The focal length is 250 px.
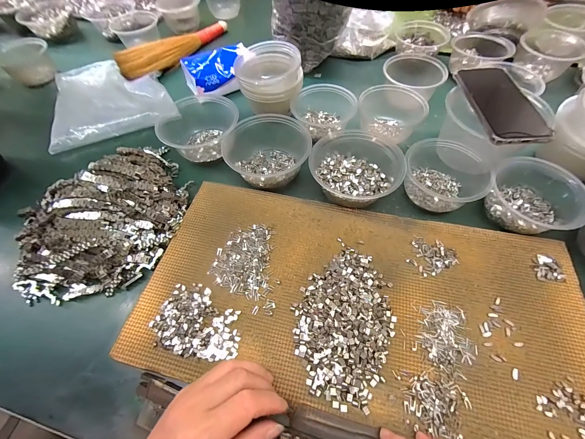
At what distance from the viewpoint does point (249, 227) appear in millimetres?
368

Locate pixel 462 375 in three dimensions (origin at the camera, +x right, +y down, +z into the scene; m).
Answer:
(0.179, 0.164, 0.265)

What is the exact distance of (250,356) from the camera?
11.12 inches

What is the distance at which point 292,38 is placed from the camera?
0.54 meters

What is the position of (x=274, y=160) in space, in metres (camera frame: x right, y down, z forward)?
(-0.032, -0.105, 0.448)

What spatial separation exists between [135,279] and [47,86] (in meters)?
0.55

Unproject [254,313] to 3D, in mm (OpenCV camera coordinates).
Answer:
(-46, 114, 307)

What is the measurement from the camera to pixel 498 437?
24.0 cm

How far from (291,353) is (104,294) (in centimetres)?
25.3

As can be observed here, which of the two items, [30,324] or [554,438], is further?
[30,324]

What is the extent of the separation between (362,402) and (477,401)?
0.12 meters

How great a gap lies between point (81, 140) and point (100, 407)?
44.3 cm

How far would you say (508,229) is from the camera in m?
0.35

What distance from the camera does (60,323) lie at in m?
0.32

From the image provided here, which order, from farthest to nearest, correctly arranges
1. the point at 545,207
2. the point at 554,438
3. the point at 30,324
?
the point at 545,207 > the point at 30,324 > the point at 554,438

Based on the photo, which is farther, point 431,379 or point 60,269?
point 60,269

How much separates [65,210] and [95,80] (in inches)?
14.88

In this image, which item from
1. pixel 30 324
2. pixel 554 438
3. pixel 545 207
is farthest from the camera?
pixel 545 207

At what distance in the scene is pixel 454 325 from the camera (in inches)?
11.48

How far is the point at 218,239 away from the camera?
363 mm

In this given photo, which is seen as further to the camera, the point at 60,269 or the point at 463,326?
the point at 60,269

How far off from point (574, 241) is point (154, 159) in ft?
2.09

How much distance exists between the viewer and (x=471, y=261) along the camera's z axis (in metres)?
0.33
